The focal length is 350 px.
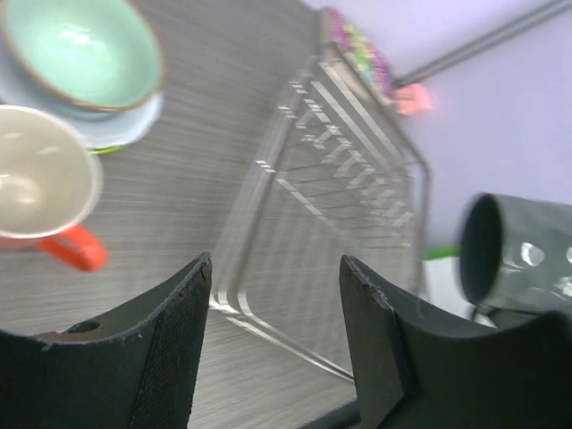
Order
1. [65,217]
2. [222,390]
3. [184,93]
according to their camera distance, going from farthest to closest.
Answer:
[184,93] → [222,390] → [65,217]

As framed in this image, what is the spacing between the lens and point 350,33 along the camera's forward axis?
28.02 inches

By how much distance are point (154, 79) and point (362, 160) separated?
45.8 cm

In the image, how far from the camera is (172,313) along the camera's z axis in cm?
9.1

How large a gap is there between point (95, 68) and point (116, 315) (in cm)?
33.5

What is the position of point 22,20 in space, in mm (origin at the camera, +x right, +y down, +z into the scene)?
(-222, -165, 292)

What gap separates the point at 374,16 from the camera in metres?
0.72

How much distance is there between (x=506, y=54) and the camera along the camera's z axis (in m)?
0.79

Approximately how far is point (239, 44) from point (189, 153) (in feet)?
0.68

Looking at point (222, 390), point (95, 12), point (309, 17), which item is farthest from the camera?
point (309, 17)

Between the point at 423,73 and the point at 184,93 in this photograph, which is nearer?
the point at 184,93

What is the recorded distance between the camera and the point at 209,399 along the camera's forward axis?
364 mm

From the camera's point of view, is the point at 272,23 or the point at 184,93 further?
the point at 272,23

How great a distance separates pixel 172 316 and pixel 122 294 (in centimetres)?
27.0

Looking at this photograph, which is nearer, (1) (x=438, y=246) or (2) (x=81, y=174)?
(2) (x=81, y=174)

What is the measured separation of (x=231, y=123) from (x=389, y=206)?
1.281 ft

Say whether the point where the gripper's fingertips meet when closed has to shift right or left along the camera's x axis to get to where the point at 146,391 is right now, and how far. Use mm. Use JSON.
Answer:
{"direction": "left", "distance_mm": 26}

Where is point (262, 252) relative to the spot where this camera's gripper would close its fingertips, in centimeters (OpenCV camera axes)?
(-2.9, 2.9, 30.8)

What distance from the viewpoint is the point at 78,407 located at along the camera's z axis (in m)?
0.05

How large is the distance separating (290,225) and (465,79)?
2.125 feet

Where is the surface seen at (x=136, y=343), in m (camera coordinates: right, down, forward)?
(-0.029, 0.025, 0.068)

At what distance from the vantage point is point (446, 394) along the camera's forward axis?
0.197ft

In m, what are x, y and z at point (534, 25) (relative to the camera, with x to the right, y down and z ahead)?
(0.532, -0.411, 0.748)

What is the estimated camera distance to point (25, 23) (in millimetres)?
295

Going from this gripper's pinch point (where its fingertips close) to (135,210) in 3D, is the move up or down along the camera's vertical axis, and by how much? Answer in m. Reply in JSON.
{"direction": "up", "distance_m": 0.024}

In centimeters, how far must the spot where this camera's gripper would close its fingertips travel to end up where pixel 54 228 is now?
15.5

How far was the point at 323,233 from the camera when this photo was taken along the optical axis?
553 mm
